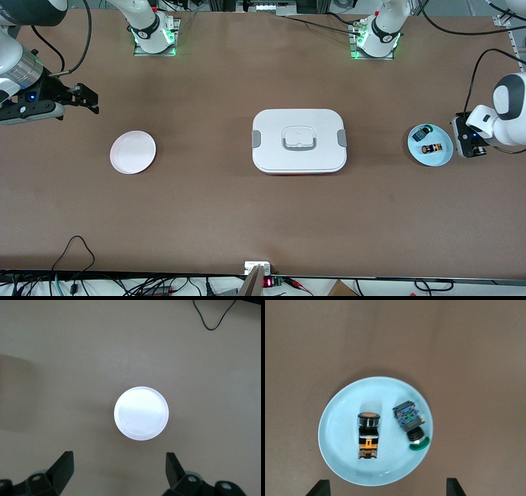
The switch seen at (410, 424) is at a depth of 31.3 centimeters.
As far as I can tell, the surface at (469, 407) is 37.1 centimeters from the camera.
The range from the camera to the surface at (333, 465) is 31.2 centimeters.
The camera is separated from the surface at (457, 366) by 35.0 centimeters.
The camera depth at the surface at (303, 309) is 27.9 centimeters.
The distance between the camera and the surface at (380, 418) comes out to 33.0 centimeters.
The switch seen at (410, 424) and the surface at (303, 309) sit about 22.4 centimeters from each other.
Along the camera's viewing axis, the surface at (301, 312) is 27.9 centimeters out.
